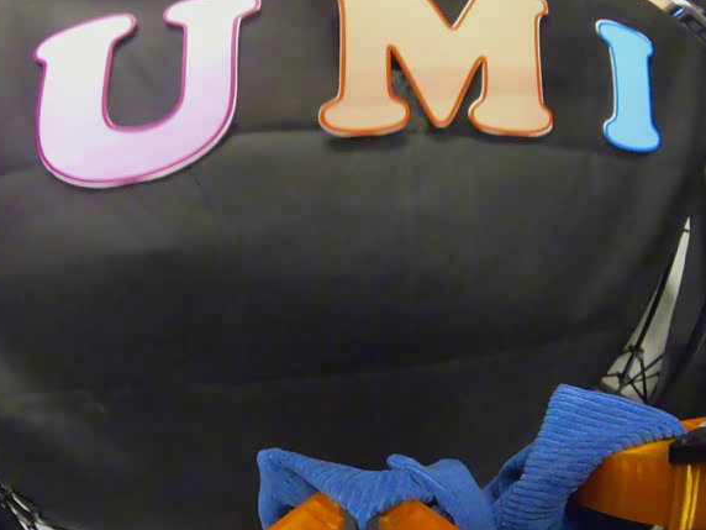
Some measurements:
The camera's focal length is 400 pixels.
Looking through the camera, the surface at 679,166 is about 20 inches away.
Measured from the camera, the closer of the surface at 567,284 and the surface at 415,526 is the surface at 415,526.
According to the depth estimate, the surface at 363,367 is 20 inches from the camera.
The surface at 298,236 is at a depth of 18 inches.
